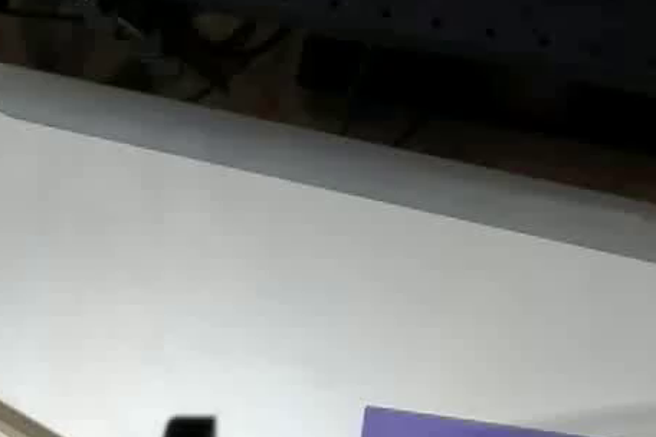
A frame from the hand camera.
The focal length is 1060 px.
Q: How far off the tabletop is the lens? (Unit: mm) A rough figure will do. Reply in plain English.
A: The camera is at 660 mm.
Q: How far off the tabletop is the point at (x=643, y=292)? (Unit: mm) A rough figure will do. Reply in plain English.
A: It's 0 mm up.
